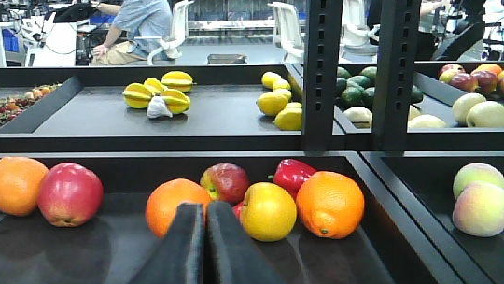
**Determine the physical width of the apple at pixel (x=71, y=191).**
3.6 inches

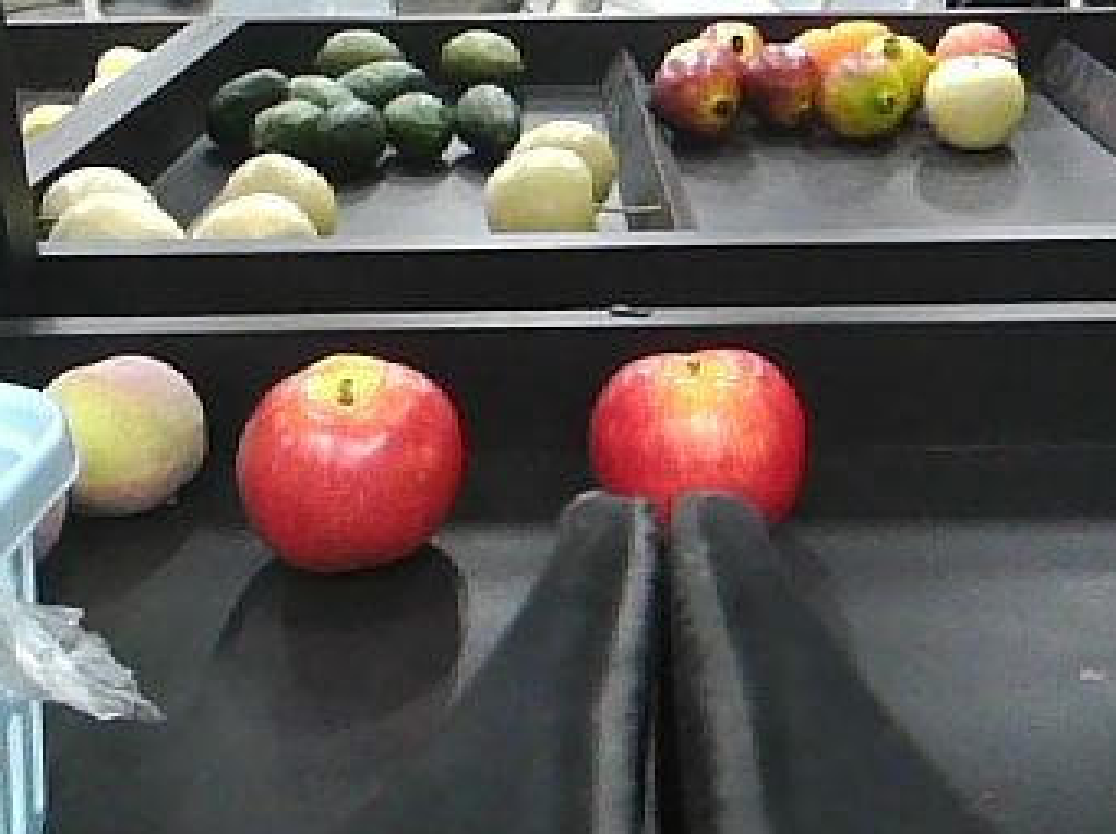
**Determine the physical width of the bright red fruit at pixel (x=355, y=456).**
3.8 inches

